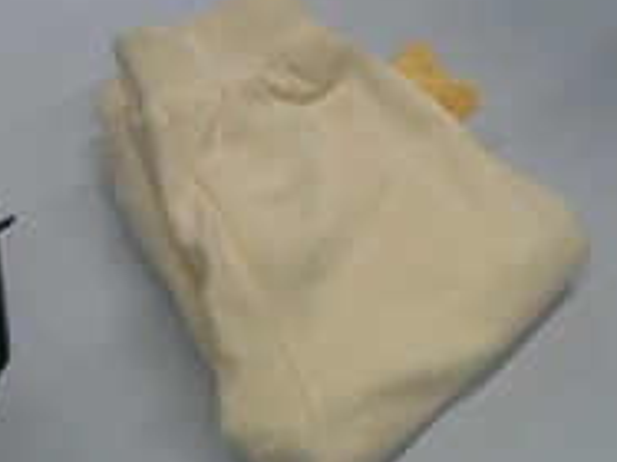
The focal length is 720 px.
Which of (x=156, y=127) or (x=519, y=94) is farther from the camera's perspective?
(x=519, y=94)

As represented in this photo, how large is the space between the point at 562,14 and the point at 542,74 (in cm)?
6.8

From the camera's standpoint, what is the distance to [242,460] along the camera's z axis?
0.840ft

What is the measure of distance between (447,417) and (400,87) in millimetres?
142

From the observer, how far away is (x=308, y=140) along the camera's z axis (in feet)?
0.981

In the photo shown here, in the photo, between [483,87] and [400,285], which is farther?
[483,87]

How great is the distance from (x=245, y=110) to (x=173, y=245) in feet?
0.206

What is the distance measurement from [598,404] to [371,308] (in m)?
0.100

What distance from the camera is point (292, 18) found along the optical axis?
0.309 metres

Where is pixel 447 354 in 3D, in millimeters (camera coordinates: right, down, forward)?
(50, 44, 268)

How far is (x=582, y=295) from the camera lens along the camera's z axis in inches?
12.73

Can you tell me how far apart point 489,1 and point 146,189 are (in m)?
0.283

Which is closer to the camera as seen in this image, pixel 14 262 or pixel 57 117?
pixel 14 262

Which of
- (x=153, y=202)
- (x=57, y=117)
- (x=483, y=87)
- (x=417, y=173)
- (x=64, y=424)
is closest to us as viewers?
(x=64, y=424)

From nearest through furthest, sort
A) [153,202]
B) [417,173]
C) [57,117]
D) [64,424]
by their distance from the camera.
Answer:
[64,424] → [153,202] → [417,173] → [57,117]

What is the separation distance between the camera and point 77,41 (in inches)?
14.85

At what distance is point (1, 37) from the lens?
0.370 metres

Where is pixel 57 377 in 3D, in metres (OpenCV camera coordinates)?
(-0.093, 0.054, 0.263)

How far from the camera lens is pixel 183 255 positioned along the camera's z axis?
265mm

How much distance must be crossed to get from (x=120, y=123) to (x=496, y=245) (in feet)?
0.530

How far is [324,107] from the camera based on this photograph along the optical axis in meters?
0.312

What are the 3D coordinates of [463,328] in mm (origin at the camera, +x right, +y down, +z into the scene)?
(57, 36, 275)

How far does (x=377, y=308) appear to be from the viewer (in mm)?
272
